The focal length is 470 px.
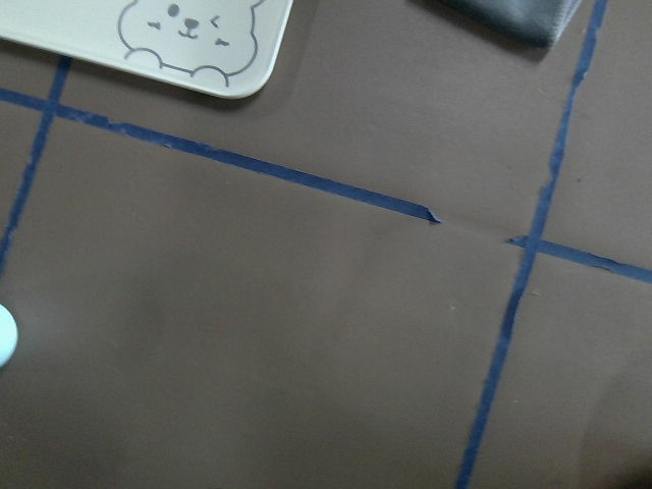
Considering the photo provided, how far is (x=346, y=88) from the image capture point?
37.2 cm

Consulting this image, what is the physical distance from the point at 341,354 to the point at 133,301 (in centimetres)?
16.7

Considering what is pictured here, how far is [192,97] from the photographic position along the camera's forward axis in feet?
1.220

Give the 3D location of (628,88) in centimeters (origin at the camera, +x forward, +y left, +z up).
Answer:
(37.0, -23.7, 12.2)

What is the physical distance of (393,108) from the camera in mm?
371

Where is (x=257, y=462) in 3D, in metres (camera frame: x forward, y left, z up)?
(0.361, 0.054, -0.168)

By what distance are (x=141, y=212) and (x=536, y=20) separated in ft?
1.111

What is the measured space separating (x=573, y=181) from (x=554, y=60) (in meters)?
0.097

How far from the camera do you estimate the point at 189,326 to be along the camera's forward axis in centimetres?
36.5

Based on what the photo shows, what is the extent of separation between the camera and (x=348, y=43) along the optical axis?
373 mm

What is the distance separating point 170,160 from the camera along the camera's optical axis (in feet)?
1.215

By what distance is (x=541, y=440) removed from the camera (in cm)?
36.0

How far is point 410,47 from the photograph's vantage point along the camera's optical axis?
1.223ft

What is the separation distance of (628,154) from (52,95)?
456 mm

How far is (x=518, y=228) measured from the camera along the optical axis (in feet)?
1.202

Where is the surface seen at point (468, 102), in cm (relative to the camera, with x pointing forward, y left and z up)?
(37.1, -11.1, 11.1)

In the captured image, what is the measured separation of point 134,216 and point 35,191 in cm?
8.2

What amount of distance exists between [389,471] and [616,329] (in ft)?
0.677
